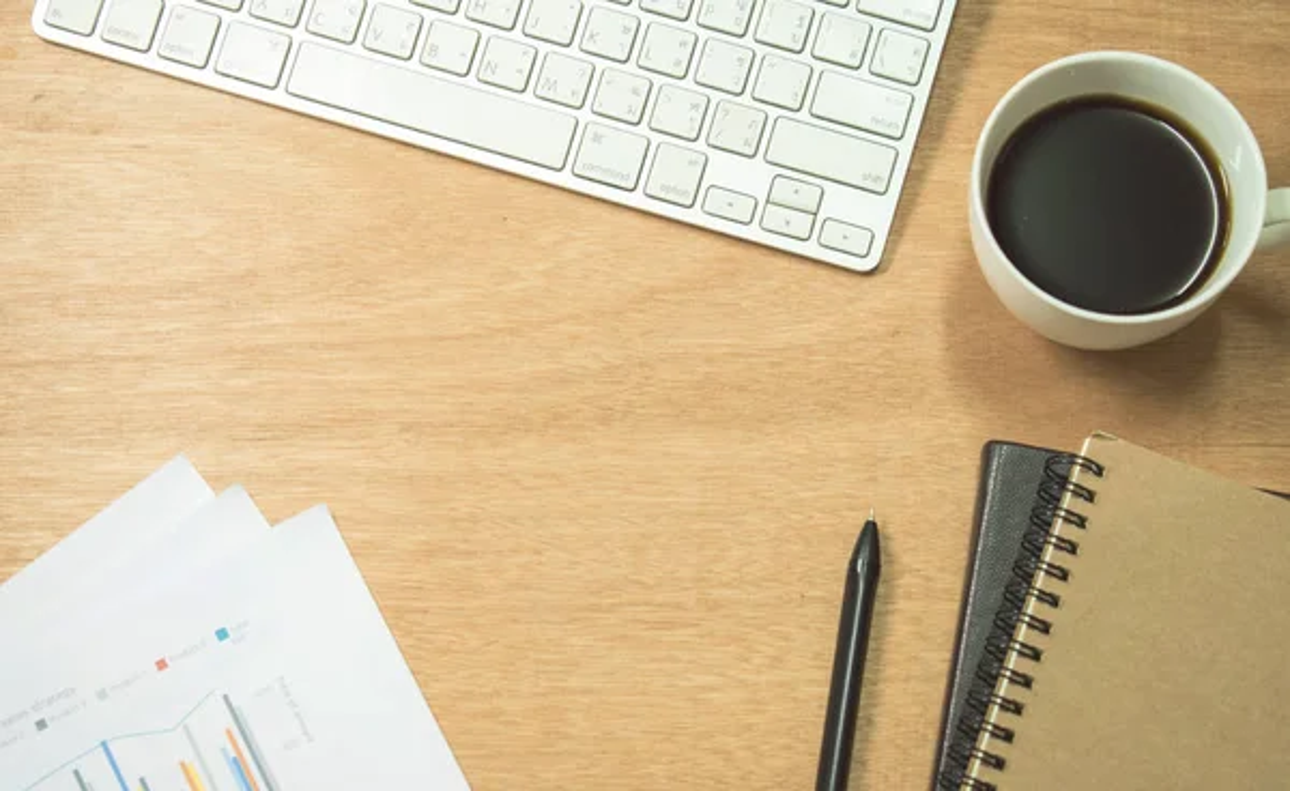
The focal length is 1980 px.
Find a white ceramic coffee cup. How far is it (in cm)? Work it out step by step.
Position in the image: (1174, 99)
Endpoints: (994, 289), (1239, 112)
Span in the image = sqrt((1239 - 994)^2 + (289 - 112)^2) = 302 px
Actual span: about 8.7 cm
Distance from the camera = focal length * actual span / span in the image = 1980 * 8.7 / 302 = 57.0 cm
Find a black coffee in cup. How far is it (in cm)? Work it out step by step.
Position in the image: (1110, 205)
Endpoints: (994, 166), (1224, 243)
Span in the image = sqrt((1224 - 994)^2 + (243 - 166)^2) = 243 px
Actual span: about 7.2 cm
Distance from the camera = focal length * actual span / span in the image = 1980 * 7.2 / 243 = 58.7 cm
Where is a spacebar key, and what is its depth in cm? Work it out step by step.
Position in the image: (433, 106)
Endpoints: (295, 67), (570, 142)
Span in the image = sqrt((570 - 295)^2 + (142 - 67)^2) = 285 px
Actual span: about 8.9 cm
Distance from the camera = focal length * actual span / span in the image = 1980 * 8.9 / 285 = 61.8 cm
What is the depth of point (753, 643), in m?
0.594
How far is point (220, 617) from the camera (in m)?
0.598
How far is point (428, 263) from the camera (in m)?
0.620
